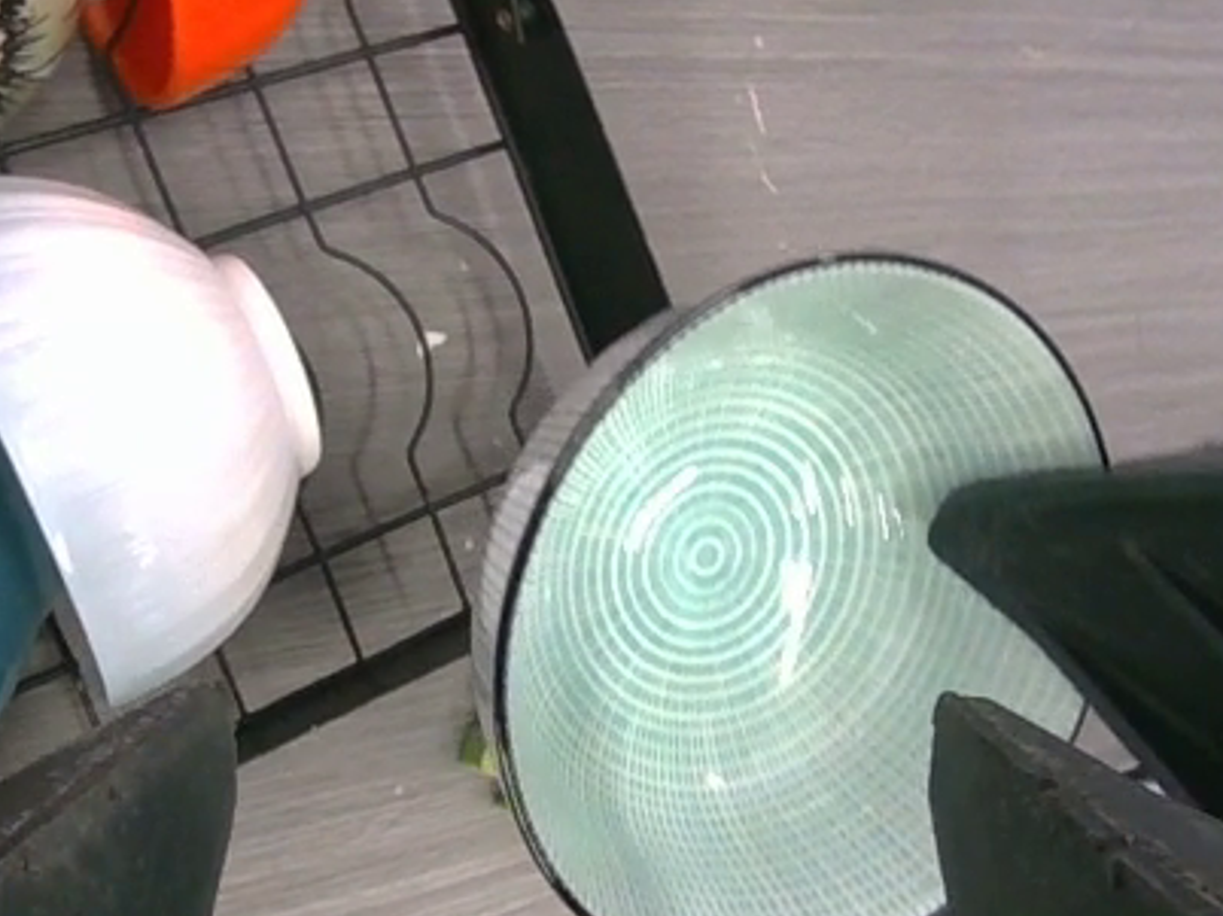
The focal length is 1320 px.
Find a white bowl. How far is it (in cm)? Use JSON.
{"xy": [120, 330], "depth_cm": 25.0}
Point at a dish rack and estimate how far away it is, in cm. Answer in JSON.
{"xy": [378, 162], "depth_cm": 39.9}
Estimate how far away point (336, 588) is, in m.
0.386
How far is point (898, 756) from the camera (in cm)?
22.8
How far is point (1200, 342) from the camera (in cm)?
56.2
